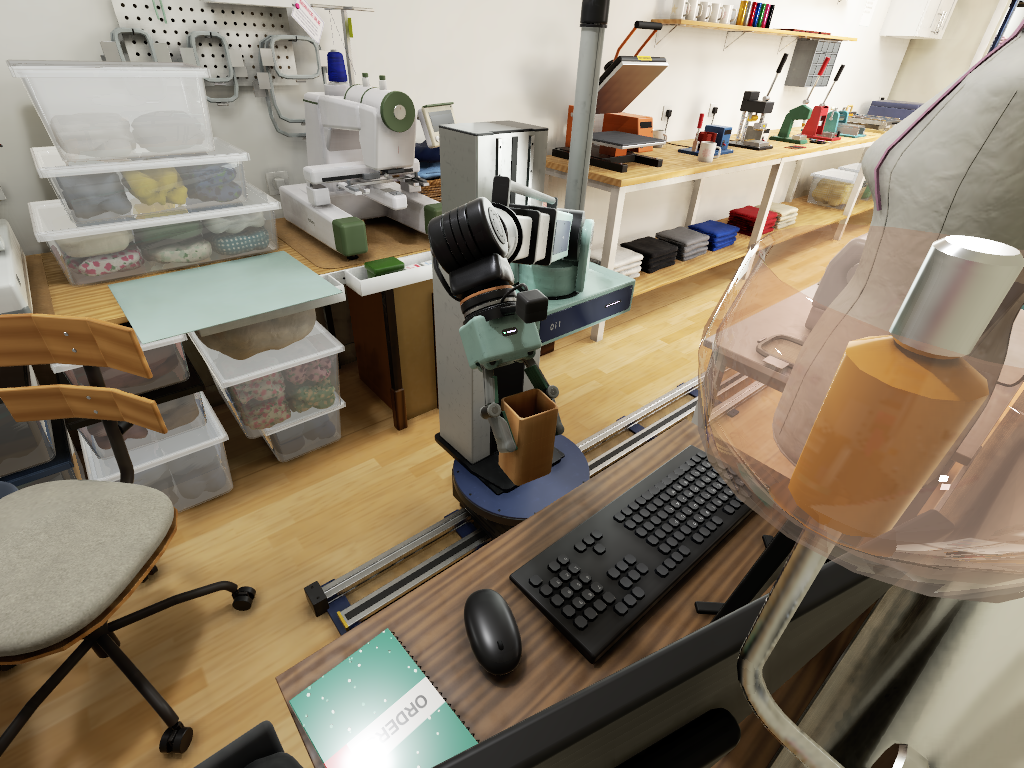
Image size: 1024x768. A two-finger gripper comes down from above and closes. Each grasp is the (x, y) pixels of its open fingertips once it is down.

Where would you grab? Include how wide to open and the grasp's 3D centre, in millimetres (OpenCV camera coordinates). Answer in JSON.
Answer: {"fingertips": [[459, 646], [522, 625]], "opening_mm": 81, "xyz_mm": [-25, 311, 633]}

